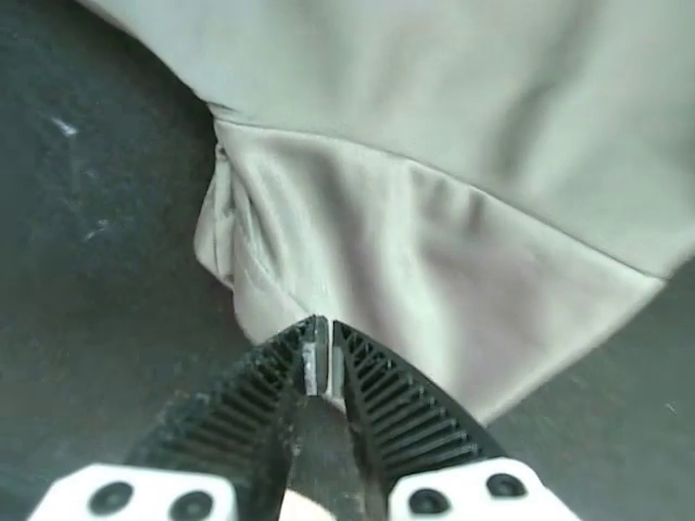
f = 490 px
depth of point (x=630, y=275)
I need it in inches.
Maybe 6.0 inches.
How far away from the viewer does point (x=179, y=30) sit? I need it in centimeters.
Somewhere near 12.9 centimeters.
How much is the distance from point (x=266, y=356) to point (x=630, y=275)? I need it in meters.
About 0.115 meters, straight-line.
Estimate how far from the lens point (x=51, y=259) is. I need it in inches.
6.6 inches from the camera.
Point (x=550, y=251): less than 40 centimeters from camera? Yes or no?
Yes
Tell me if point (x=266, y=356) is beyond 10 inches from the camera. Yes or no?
No
